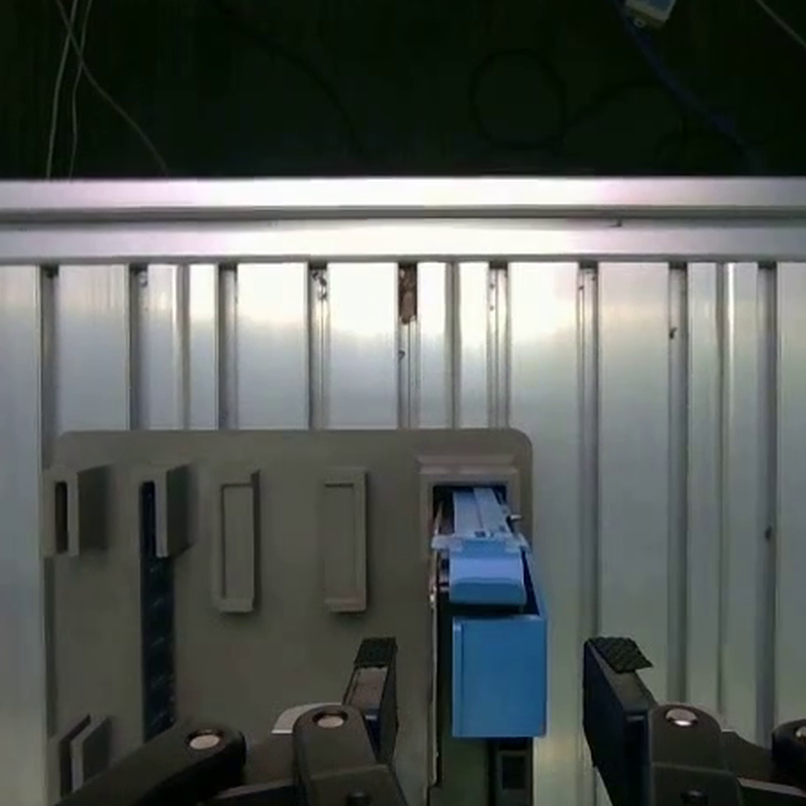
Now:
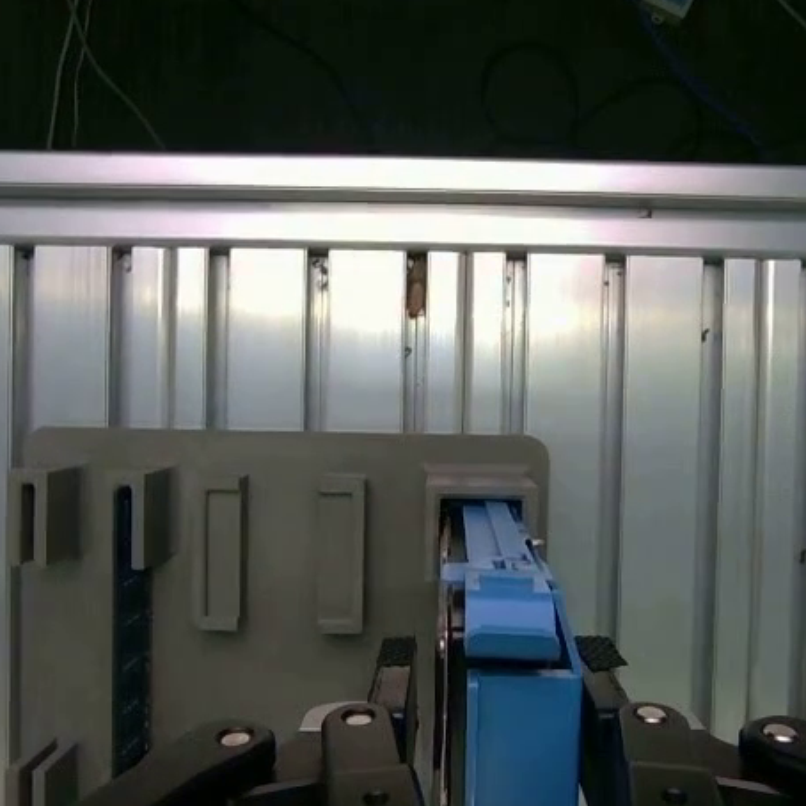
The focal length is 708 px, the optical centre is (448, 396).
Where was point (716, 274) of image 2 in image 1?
[681, 277]
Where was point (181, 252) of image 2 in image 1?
[193, 269]
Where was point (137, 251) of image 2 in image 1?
[152, 268]
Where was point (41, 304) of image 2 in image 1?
[66, 318]
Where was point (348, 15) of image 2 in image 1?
[339, 25]
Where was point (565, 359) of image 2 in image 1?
[545, 357]
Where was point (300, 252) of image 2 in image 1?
[301, 266]
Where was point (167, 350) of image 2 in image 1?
[182, 358]
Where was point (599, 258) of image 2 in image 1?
[573, 265]
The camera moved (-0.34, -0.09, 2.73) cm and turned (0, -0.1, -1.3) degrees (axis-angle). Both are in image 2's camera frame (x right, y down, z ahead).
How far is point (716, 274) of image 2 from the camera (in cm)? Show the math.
Match in image 1: (681, 277)
Lens distortion: small
Without the rotation = (681, 277) rotated by (0, 0.1, 1.3) degrees = (685, 282)
Shift in x = 685 − 716 = -31 px
Pixels from centre = 685 − 448 = 237 px
Depth = (focal length × move right − pixels from centre × move ahead) / shift = (708 × (-0.34) − 237 × 2.73) / (-31) = (-240.72 − 647.01) / (-31) = -887.73 / (-31) = 28.6 cm
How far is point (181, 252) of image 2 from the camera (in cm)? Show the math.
Match in image 1: (193, 269)
Lens distortion: small
Without the rotation = (193, 269) rotated by (0, 0.1, 1.3) degrees = (197, 263)
Shift in x = 197 − 181 = 16 px
Pixels from centre = 197 − 448 = -251 px
Depth = (focal length × move right − pixels from centre × move ahead) / shift = (708 × (-0.34) − (-251) × 2.73) / 16 = (-240.72 − (-685.23)) / 16 = 444.51 / 16 = 27.8 cm
